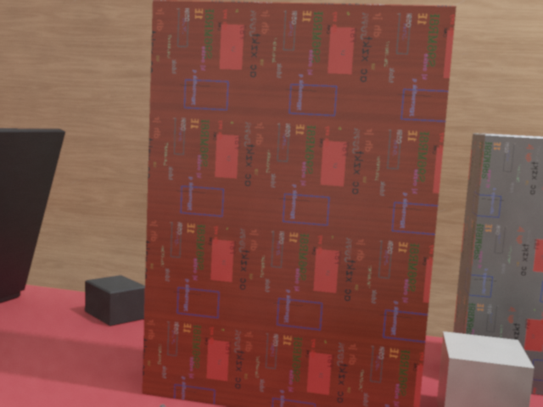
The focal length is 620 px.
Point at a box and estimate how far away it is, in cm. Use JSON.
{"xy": [293, 200], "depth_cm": 41.8}
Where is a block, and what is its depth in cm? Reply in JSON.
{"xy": [114, 299], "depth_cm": 59.7}
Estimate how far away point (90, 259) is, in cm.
96.1
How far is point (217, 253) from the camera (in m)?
0.433
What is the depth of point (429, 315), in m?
0.850
